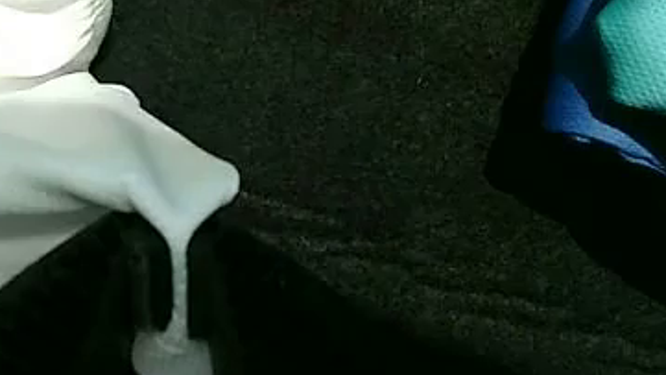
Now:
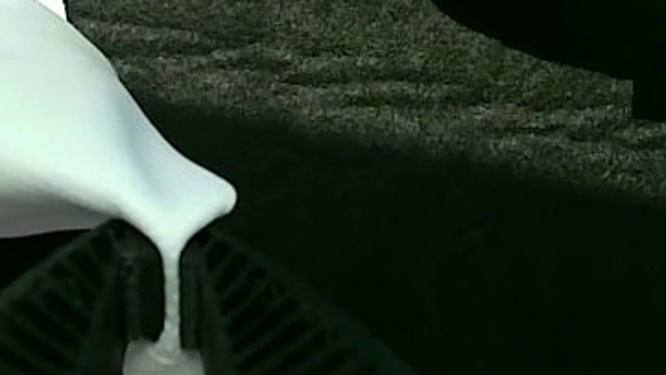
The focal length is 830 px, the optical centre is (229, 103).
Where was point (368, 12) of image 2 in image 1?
[505, 230]
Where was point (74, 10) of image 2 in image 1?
hidden
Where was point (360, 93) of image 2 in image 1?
[483, 304]
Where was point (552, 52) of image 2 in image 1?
out of view
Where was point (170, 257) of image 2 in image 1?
moved
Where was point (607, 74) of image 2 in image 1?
out of view
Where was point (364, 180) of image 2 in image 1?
out of view
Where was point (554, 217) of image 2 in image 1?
out of view
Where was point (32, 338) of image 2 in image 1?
on the gripper
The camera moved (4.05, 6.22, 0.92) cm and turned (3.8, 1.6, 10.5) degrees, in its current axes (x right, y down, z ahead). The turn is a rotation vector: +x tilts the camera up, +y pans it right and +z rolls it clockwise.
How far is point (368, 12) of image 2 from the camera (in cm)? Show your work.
In image 1: (505, 230)
Lens distortion: small
With the camera's turn undone = (505, 230) rotated by (-3.8, -1.6, -10.5) degrees = (506, 235)
Parallax in y = 235 − 12 = 223 px
Pixels from centre = 235 − 103 = 132 px
Depth = (focal length × move down − pixels from centre × move ahead) / parallax = (830 × 6.22 − 132 × 0.92) / 223 = (5162.6 − 121.44) / 223 = 5041.16 / 223 = 22.6 cm
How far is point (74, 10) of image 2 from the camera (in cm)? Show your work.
In image 1: hidden, so can't triangulate
Depth by eye ≈ 22.3 cm
